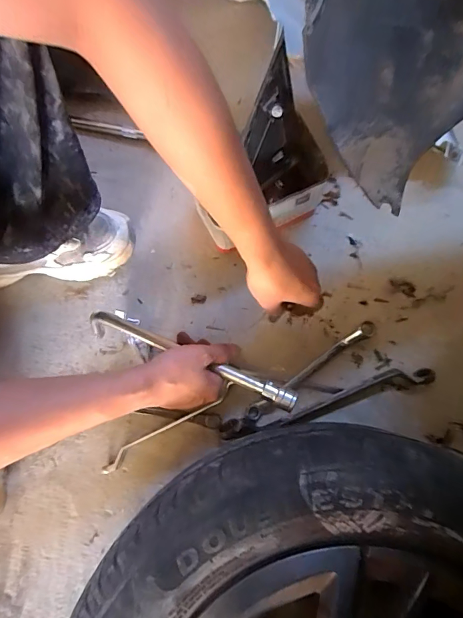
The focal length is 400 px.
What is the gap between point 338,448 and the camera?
39.3 cm

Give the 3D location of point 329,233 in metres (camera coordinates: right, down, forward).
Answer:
(0.149, -0.115, 0.608)

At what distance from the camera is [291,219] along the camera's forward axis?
1.920 feet

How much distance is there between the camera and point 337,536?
36.9 cm

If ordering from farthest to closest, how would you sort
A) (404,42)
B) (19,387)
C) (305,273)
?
1. (305,273)
2. (19,387)
3. (404,42)

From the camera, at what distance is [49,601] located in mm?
523

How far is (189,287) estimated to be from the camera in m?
0.599

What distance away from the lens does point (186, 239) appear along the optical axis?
2.021 ft

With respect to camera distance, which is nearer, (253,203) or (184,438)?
(253,203)

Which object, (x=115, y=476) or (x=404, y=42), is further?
(x=115, y=476)

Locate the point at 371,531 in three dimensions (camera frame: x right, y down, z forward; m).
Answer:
(0.129, 0.204, 0.367)

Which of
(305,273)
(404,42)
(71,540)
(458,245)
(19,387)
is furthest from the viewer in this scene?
(458,245)

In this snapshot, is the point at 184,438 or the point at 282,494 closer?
the point at 282,494

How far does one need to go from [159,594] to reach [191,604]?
0.104ft

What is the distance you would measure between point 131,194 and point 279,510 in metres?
0.492

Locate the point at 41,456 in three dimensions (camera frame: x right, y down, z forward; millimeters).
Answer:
(-262, 203, 555)

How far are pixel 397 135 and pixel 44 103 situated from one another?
12.15 inches

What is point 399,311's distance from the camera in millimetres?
589

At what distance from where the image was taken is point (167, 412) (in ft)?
1.842

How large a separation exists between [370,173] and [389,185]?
0.021m

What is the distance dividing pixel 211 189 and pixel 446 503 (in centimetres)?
35.2

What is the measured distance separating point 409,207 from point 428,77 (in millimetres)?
318

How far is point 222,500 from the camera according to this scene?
0.373 m
